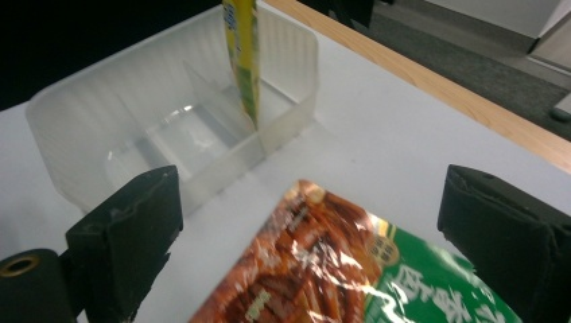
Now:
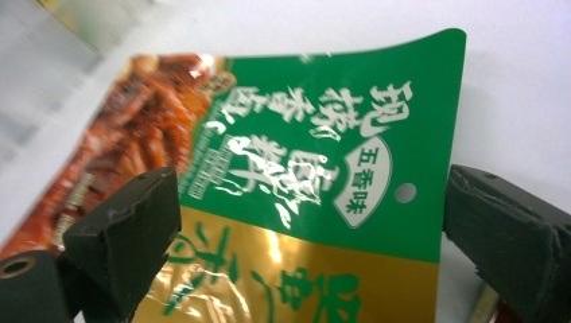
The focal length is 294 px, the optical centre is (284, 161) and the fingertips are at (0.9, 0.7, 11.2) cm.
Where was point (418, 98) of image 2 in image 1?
out of view
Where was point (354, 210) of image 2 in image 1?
out of view
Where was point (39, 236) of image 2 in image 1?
out of view
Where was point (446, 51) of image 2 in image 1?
out of view
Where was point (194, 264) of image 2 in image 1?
out of view
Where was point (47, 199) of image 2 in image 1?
[221, 296]
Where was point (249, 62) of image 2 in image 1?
[411, 240]
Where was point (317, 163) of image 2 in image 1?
out of view
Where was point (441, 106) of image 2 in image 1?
out of view
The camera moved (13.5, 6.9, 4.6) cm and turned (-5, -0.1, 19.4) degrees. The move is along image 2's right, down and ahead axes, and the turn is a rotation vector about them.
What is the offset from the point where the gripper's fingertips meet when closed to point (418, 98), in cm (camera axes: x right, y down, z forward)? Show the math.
Same point in image 1: out of view, so can't triangulate
Estimated depth: about 12.7 cm
Right of the camera = (x - centre x) * depth / focal length = (418 - 284) * 12.7 / 294 = 5.8 cm
Down from the camera = (y - centre y) * depth / focal length = (98 - 161) * 12.7 / 294 = -2.7 cm
Offset = (right, down, depth) - fingertips = (5.8, -2.7, 12.7) - (0.9, 0.7, 11.2) = (4.9, -3.4, 1.5) cm
Between the fingers? no
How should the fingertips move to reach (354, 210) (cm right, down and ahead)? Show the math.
Same point in image 1: out of view, so can't triangulate
Estimated depth: about 12.0 cm
Right of the camera = (x - centre x) * depth / focal length = (354 - 284) * 12.0 / 294 = 2.9 cm
Down from the camera = (y - centre y) * depth / focal length = (210 - 161) * 12.0 / 294 = 2.0 cm
Offset = (right, down, depth) - fingertips = (2.9, 2.0, 12.0) - (0.9, 0.7, 11.2) = (2.0, 1.3, 0.8) cm
Between the fingers? maybe
